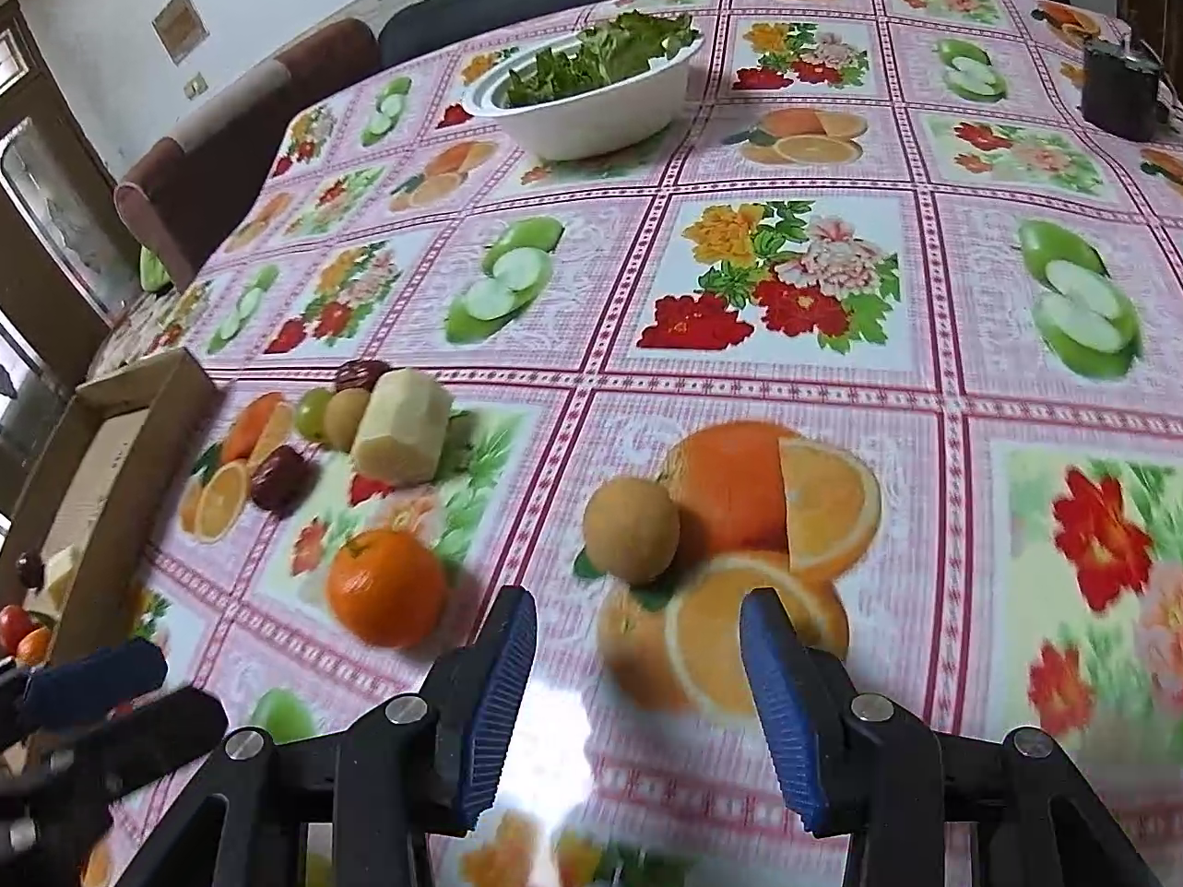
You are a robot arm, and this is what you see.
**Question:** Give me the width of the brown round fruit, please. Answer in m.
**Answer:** 0.025

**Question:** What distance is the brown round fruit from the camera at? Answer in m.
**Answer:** 0.140

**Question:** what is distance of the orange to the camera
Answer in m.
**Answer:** 0.140

